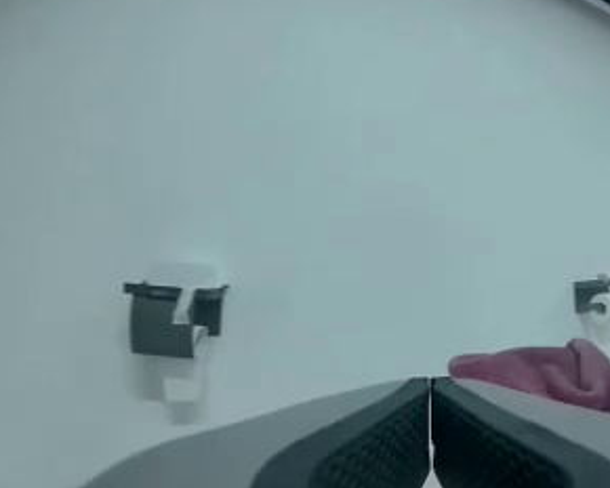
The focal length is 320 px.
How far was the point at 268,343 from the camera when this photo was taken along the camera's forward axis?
709mm

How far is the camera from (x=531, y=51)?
861 millimetres

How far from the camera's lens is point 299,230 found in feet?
2.468

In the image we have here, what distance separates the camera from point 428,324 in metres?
0.705

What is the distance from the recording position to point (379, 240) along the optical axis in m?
0.745

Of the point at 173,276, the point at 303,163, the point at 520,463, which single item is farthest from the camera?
the point at 303,163

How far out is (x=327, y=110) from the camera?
2.658ft

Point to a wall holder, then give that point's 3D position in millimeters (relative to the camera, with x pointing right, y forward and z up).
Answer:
(175,312), at (-244, 617, -126)

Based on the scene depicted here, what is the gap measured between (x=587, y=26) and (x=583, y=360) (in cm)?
178.7

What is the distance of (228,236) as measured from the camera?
2.466 feet

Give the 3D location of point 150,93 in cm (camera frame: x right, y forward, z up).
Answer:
(-43.2, 82.4, 38.2)

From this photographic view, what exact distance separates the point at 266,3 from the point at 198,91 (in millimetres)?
376

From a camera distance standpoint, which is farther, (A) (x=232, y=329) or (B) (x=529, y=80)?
(B) (x=529, y=80)

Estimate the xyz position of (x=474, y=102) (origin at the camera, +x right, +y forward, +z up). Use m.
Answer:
(0.491, 0.816, 0.443)

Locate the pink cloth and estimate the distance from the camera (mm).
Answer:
[547, 371], 119 mm

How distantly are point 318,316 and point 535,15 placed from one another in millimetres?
1448

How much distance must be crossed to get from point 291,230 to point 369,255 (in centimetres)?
18.8

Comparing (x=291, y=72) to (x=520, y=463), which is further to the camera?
(x=291, y=72)

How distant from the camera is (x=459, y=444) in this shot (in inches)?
3.06
